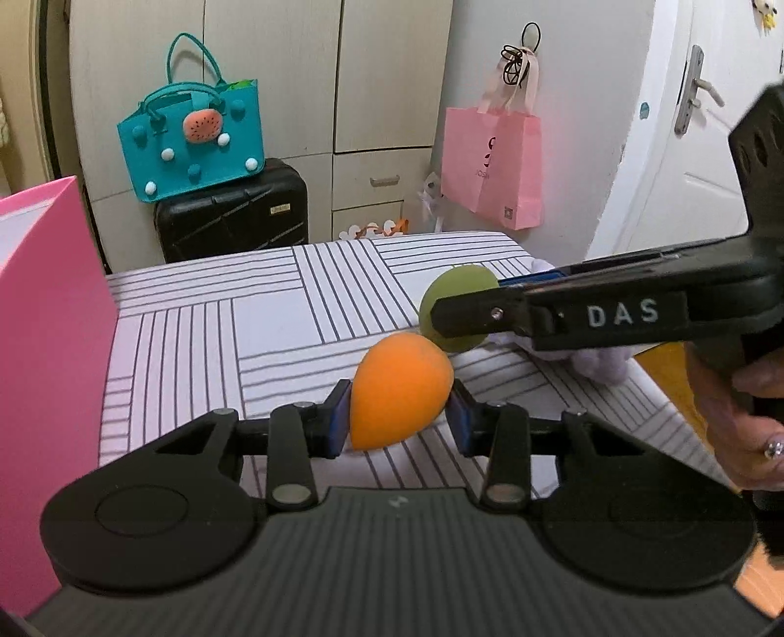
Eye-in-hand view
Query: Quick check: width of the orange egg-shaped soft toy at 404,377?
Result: The orange egg-shaped soft toy at 404,377: about 0.036 m.
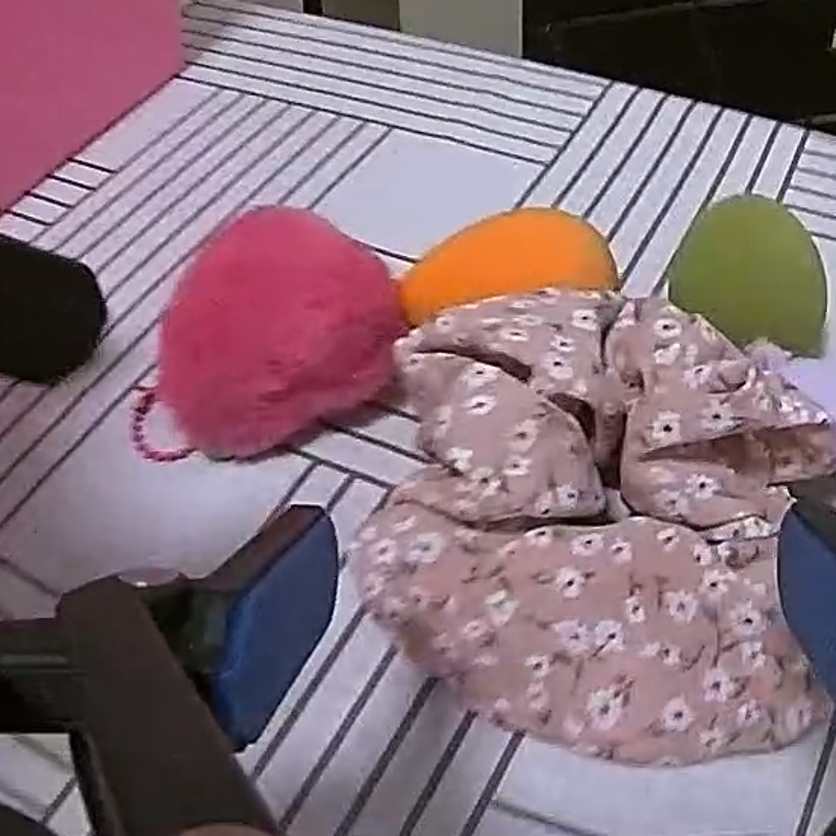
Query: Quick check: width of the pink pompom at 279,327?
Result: The pink pompom at 279,327: about 0.057 m.
